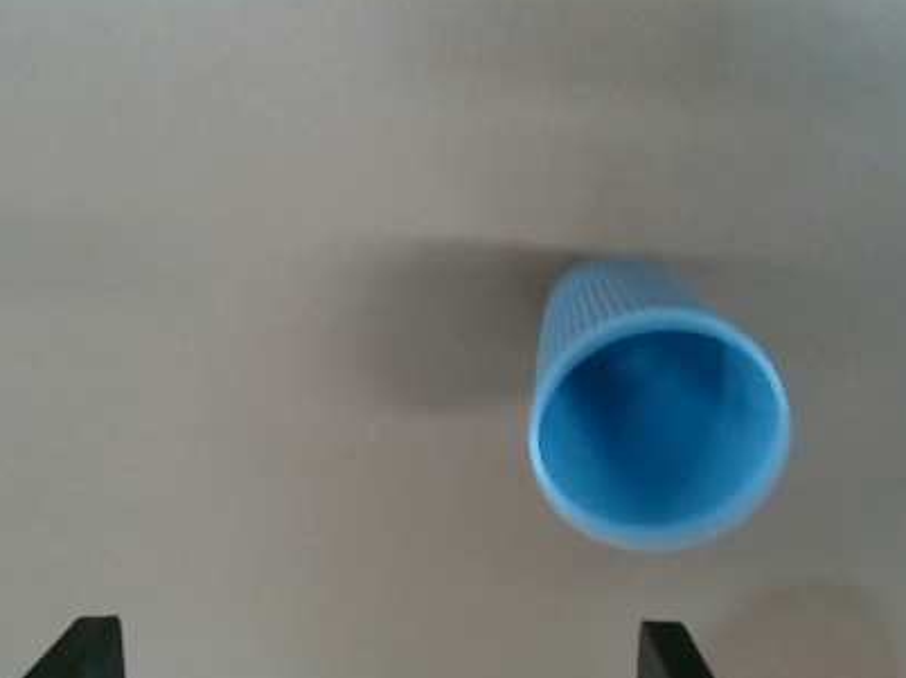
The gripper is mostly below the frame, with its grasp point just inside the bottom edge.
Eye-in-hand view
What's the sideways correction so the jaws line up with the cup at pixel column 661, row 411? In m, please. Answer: Right: 0.104 meters.
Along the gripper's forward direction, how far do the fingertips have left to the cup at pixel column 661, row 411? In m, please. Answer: 0.201 meters.
